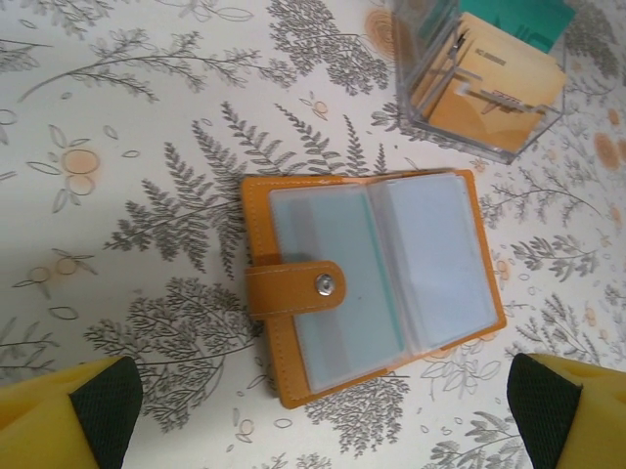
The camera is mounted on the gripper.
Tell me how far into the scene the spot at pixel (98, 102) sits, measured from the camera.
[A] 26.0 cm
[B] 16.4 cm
B

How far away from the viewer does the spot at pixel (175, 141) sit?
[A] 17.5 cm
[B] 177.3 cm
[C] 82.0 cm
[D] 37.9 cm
A

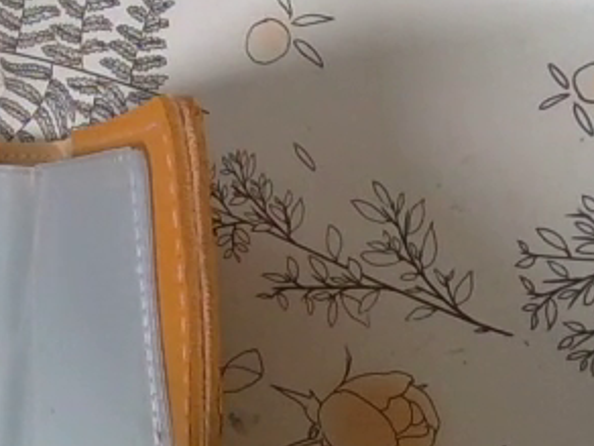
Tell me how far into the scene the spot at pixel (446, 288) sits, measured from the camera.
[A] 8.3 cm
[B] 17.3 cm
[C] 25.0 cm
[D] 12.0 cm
D

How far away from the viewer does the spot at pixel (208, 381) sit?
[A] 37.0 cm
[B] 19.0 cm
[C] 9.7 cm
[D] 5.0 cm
C

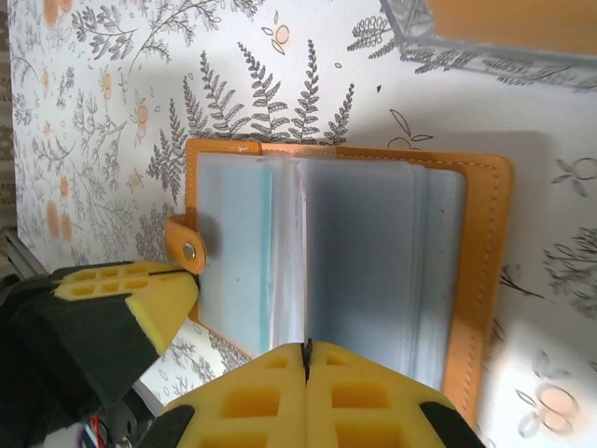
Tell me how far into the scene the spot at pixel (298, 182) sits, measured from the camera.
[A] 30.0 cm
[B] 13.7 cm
B

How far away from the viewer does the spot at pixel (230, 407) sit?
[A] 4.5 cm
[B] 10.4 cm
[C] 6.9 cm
C

